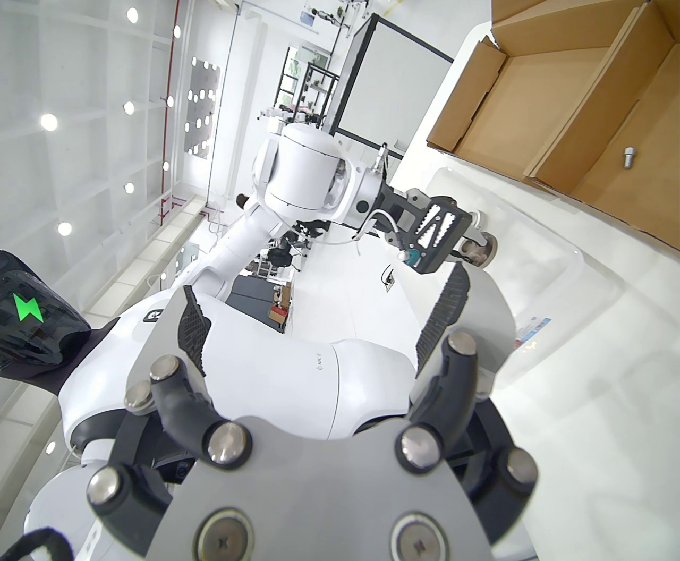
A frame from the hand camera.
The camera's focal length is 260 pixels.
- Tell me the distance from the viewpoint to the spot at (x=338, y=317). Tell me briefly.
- 3.07 m, roughly.
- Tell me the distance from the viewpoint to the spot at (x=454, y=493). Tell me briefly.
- 0.05 m, roughly.
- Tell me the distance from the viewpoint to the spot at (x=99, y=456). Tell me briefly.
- 0.30 m, roughly.
